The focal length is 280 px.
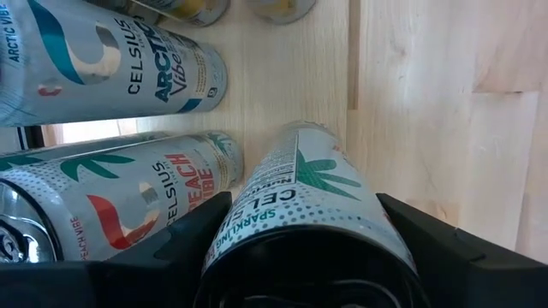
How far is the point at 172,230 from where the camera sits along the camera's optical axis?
7.3 centimetres

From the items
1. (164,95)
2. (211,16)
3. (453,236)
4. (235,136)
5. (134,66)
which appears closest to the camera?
(453,236)

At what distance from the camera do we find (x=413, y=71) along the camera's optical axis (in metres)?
0.228

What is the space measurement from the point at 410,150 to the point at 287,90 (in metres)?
0.120

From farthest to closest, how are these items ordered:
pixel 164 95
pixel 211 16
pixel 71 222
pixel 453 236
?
1. pixel 211 16
2. pixel 164 95
3. pixel 71 222
4. pixel 453 236

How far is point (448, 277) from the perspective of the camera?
0.065m

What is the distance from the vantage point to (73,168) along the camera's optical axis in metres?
0.111

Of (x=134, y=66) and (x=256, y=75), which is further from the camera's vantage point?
(x=256, y=75)

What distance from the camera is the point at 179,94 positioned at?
0.172 metres

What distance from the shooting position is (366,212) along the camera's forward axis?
0.214 ft

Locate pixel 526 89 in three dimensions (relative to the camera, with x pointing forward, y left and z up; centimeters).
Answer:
(20.8, -19.0, 5.1)

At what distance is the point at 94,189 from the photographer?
0.357 ft

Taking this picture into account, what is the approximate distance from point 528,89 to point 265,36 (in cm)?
20.4

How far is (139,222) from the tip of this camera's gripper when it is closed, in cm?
7.3

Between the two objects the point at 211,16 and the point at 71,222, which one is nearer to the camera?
the point at 71,222

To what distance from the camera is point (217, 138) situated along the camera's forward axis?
0.216m

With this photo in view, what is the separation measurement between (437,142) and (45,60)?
10.14 inches

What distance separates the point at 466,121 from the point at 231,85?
0.636ft

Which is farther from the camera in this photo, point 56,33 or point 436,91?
point 436,91

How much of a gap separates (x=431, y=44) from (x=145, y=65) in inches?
8.35

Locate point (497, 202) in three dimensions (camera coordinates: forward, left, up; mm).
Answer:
(228, -183, -38)

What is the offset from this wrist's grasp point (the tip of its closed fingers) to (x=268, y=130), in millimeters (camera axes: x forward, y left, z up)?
(118, 17, 40)

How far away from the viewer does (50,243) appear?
95mm

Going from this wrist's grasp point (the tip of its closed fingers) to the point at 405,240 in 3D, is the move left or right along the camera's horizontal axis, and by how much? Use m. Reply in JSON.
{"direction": "right", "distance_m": 0.028}

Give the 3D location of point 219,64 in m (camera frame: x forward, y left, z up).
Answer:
(0.212, 0.044, 0.070)

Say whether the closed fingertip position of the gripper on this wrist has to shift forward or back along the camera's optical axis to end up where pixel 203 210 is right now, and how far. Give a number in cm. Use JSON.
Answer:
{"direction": "back", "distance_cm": 2.4}

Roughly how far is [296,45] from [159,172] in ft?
0.445
